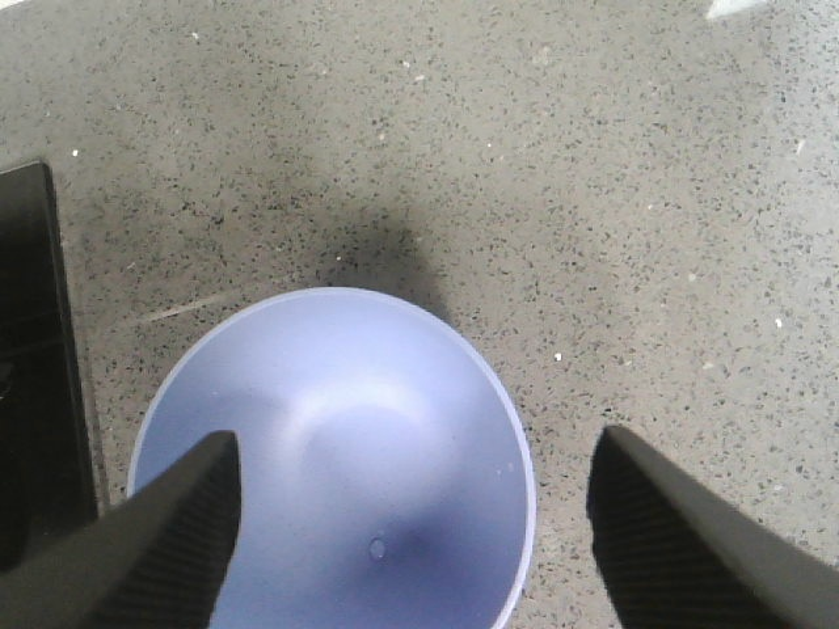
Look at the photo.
How far are you from the light blue bowl @ (x=340, y=457)? Measure from the fingertips. Use meters.
=> 0.186 m
